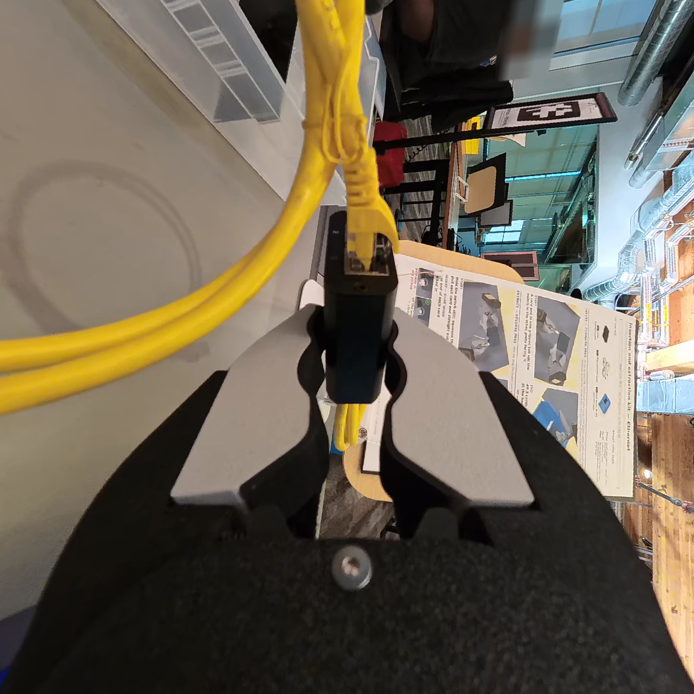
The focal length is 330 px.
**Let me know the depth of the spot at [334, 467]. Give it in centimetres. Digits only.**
244

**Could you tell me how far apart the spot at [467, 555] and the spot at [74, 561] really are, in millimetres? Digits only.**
62

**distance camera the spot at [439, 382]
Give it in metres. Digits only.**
0.09

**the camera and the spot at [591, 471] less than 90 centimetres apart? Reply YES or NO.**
YES

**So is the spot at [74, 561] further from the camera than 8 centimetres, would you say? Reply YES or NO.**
NO

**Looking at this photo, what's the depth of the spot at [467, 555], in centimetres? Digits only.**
5

